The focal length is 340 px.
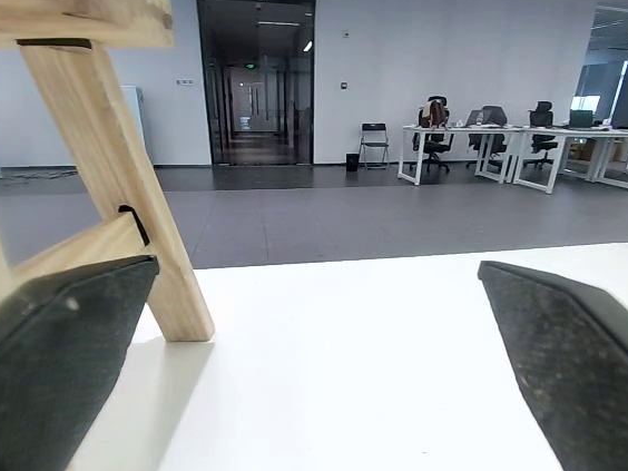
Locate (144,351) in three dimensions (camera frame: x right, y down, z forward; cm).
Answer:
(-13.3, 9.1, 26.6)

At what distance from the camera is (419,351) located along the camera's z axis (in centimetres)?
26.9

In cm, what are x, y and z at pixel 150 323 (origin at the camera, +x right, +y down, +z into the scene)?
(-14.5, 7.8, 30.3)

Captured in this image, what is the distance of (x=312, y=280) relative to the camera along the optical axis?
0.384 m

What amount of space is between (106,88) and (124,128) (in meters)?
0.023

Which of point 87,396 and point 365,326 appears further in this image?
point 365,326

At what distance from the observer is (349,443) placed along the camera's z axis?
19.2cm

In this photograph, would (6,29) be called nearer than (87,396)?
No

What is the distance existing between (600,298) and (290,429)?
187 millimetres

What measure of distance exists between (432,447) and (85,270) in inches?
7.85

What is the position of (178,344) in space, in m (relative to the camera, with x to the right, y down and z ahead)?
(-0.109, 0.088, 0.274)

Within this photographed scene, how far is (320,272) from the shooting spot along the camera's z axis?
15.91 inches

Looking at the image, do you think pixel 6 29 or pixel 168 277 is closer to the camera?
pixel 6 29

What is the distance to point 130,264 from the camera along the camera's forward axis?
0.088 meters

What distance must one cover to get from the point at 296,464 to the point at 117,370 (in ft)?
0.454

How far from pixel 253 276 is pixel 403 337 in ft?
0.602

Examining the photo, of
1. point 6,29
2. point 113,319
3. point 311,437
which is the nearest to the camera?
point 113,319

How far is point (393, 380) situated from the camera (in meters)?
0.239

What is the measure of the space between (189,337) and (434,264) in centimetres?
30.3

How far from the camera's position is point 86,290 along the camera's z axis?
0.230 ft

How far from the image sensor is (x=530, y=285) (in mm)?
74

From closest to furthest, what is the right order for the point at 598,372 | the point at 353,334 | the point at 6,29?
the point at 598,372 < the point at 6,29 < the point at 353,334

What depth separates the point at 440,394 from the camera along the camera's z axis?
0.743 ft
